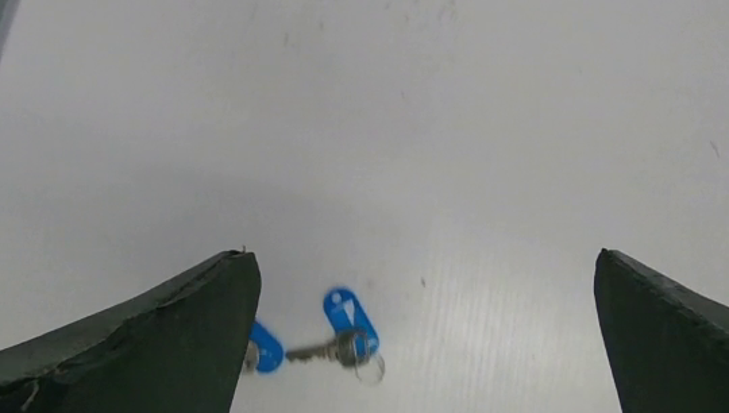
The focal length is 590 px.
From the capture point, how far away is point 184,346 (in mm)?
112

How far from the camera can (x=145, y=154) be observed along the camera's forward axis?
411mm

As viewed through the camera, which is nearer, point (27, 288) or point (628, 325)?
point (628, 325)

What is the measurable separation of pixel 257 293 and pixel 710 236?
36.1 cm

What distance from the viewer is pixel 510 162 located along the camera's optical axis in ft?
1.33

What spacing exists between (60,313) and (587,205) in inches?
14.05

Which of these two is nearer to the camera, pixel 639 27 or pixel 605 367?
pixel 605 367

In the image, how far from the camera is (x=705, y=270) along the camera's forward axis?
390 millimetres

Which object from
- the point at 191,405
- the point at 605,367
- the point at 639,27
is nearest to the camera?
the point at 191,405

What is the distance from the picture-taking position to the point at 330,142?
1.345 ft

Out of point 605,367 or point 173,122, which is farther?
point 173,122

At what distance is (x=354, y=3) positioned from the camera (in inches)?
16.66

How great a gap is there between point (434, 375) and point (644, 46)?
28.2 cm

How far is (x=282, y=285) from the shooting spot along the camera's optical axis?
0.40 metres

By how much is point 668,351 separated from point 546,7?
0.37 m

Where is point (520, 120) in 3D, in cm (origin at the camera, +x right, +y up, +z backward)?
(11.2, 6.1, -40.9)

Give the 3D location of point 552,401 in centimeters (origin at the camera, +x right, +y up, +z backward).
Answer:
(12.6, -13.0, -38.3)

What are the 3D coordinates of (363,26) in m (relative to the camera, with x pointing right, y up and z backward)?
(0.000, 0.130, -0.421)

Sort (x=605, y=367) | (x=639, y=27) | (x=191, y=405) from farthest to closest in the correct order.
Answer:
1. (x=639, y=27)
2. (x=605, y=367)
3. (x=191, y=405)

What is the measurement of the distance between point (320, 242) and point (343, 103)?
98 mm

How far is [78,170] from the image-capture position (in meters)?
0.41

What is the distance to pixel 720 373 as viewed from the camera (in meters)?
0.08

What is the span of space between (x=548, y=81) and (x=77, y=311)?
1.159ft
